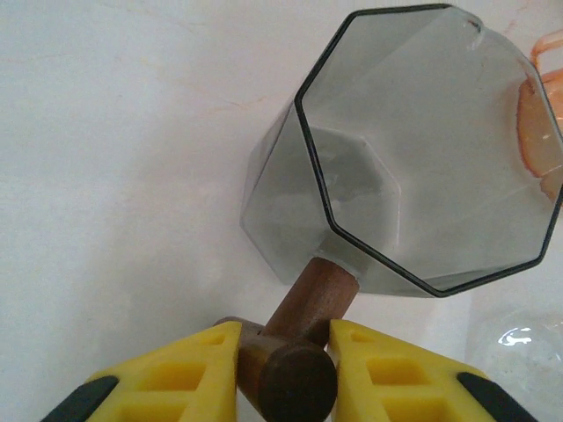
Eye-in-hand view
Point column 103, row 80 — depth? Round it.
Answer:
0.16 m
Identify whichever of point column 310, row 318 and point column 216, row 32 lies farther from the camera.
Answer:
point column 216, row 32
Work out how far point column 215, row 334 is from the camera's viewpoint. Round it.
Answer:
0.08 m
